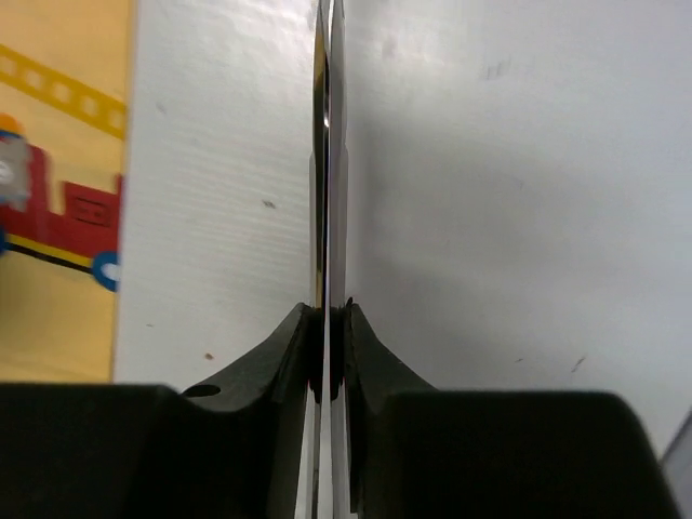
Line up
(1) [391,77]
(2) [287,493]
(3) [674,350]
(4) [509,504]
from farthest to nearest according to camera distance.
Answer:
(3) [674,350], (1) [391,77], (2) [287,493], (4) [509,504]

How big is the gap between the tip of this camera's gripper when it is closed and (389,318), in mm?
35

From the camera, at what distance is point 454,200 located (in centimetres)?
15.7

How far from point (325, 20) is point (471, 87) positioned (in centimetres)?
5.4

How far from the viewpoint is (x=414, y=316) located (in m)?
0.174

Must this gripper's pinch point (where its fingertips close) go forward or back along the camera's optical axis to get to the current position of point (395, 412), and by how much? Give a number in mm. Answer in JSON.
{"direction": "back", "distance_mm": 115}

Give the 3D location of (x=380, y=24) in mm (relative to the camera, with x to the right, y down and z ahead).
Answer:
(11, -81, 140)

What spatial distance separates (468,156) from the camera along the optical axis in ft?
0.497

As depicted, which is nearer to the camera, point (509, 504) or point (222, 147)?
point (509, 504)

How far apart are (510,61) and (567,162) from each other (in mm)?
41

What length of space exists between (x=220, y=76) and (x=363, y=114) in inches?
2.08

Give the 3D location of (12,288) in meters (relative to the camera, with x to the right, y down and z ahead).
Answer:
(-0.146, 0.010, 0.183)

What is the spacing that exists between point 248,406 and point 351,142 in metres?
0.113

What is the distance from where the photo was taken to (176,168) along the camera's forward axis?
0.528ft

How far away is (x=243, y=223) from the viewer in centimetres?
16.6

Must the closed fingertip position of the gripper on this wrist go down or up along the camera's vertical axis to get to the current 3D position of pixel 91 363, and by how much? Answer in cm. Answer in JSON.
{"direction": "down", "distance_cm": 2.9}

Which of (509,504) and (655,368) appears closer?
(509,504)

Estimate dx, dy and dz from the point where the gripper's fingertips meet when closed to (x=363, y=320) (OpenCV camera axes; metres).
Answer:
(0.012, 0.000, -0.022)

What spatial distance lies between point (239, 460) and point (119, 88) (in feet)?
0.490

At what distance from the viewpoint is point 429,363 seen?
18.0cm

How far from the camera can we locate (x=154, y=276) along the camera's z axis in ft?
0.580

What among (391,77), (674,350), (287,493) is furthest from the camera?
(674,350)

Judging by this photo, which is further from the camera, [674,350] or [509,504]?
[674,350]

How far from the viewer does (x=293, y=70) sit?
147mm

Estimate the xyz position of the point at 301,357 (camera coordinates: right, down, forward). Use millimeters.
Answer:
(-12, 24, 110)

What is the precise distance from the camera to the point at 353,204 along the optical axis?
16.0 centimetres

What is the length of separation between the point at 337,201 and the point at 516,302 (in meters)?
0.081
